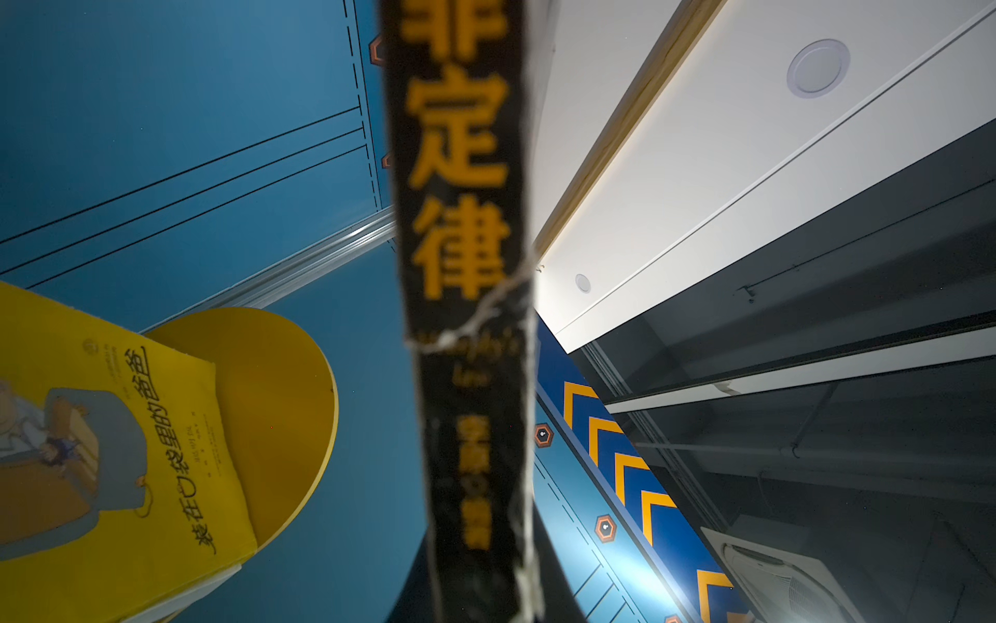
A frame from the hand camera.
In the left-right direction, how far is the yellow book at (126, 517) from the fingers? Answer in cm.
16.5 to the left
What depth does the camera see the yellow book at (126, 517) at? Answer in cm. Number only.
16.2
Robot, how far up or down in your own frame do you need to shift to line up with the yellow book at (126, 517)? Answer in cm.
6.7 down
